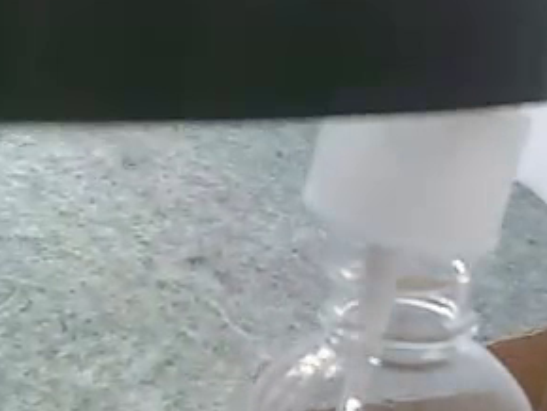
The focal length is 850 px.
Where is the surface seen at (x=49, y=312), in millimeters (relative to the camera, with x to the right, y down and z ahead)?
(-88, 43, 356)

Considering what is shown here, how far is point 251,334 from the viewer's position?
365 mm

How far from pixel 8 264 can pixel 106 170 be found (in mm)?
104

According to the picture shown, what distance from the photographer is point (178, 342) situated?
1.163ft

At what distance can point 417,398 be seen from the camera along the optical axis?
0.333ft

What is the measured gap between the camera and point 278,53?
0.056m

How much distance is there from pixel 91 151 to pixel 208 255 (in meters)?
0.107

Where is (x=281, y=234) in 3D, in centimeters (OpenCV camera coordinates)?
(0.4, 1.5, 44.3)

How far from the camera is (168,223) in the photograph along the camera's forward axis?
43.6 centimetres

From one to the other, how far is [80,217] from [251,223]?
8.3 centimetres

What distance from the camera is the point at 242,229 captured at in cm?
44.2

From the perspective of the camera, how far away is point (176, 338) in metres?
0.356

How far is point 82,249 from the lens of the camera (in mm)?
401

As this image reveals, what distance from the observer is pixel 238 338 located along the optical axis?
14.23 inches

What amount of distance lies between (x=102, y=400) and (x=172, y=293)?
77mm

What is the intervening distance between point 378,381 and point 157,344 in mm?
258

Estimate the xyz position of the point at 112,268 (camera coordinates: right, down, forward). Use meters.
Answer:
(-0.070, 0.029, 0.393)

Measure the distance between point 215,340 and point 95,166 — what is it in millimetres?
151
